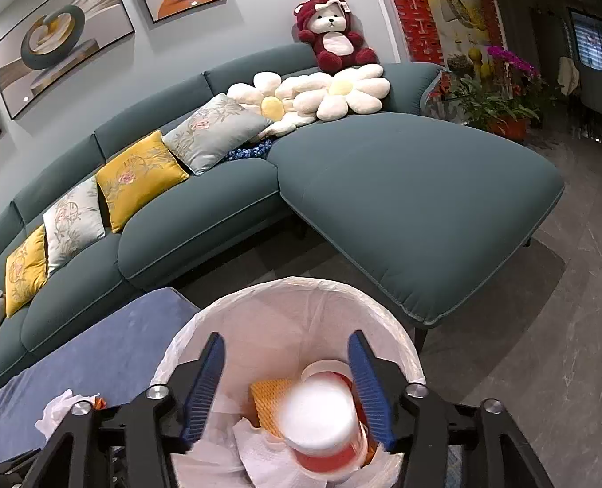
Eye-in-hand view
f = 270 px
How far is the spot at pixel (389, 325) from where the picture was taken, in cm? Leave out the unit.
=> 22.2
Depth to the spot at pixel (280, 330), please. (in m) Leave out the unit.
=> 0.328
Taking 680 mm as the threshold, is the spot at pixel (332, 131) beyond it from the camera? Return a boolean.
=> True
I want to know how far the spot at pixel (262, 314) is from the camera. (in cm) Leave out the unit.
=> 31.0
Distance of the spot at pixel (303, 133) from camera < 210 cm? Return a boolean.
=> True
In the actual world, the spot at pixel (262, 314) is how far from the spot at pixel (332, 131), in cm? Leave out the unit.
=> 94.6
